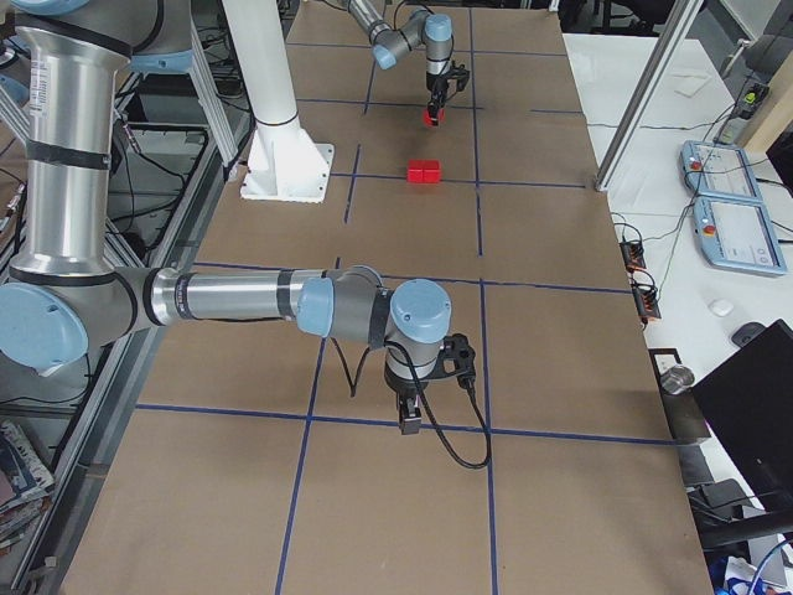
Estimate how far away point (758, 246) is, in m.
1.421
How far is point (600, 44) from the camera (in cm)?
217.0
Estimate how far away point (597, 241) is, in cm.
131.7
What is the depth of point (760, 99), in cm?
159.0
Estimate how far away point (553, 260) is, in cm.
128.3
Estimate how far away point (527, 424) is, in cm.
101.4
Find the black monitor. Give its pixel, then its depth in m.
(747, 401), 0.857 m
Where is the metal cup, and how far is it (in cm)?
(675, 381), 108.5 cm
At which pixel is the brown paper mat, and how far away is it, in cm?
(290, 466), 96.5 cm
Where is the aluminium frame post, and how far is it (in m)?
(680, 19), 1.019 m
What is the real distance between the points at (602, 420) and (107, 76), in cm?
108.7
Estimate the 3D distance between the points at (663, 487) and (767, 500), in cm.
17.5
